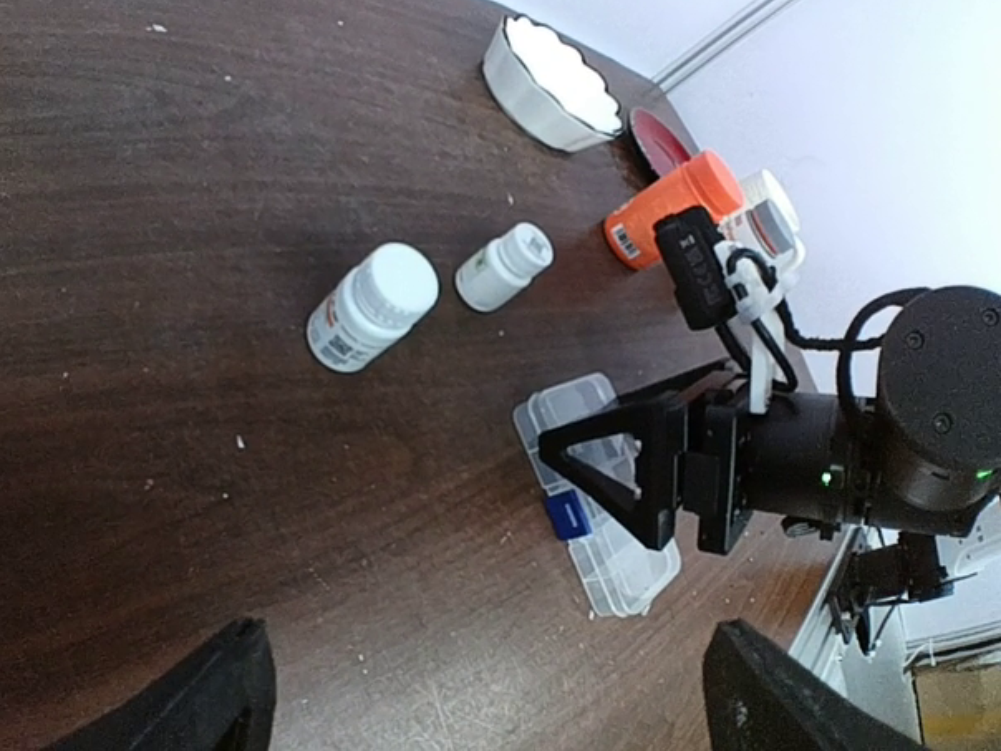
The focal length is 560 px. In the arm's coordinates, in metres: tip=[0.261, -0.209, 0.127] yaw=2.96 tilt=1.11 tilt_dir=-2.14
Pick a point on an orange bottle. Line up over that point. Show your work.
Orange bottle: at (705, 183)
Where the gripper would land: (288, 654)
Offset right in the image ≈ 0.204 m
Offset up in the image ≈ 0.305 m
Image right, in the arm's axes = (cos(yaw), sin(yaw)) = (cos(2.96), sin(2.96)) = (-0.984, 0.181)
Image up, in the arm's axes = (-sin(yaw), cos(yaw)) = (-0.181, -0.984)
Move = offset right × image right + offset up × image up = 0.204 × (-0.984, 0.181) + 0.305 × (-0.181, -0.984) = (-0.256, -0.263) m
Target = tip + move = (0.261, -0.209) + (-0.256, -0.263) = (0.005, -0.472) m
Distance to move = √((-0.256)² + (-0.263)²) = 0.367 m
Lined up to begin with (within 0.02 m)? 0.367 ≥ 0.02, so no
